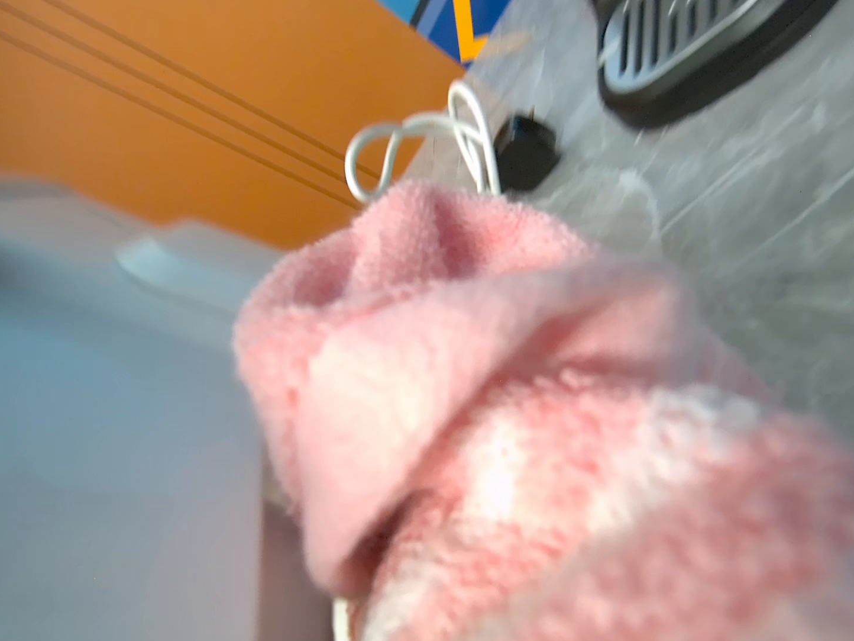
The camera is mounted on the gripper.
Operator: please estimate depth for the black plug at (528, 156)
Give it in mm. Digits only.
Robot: 294
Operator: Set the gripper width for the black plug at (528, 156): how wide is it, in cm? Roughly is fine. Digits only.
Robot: 4
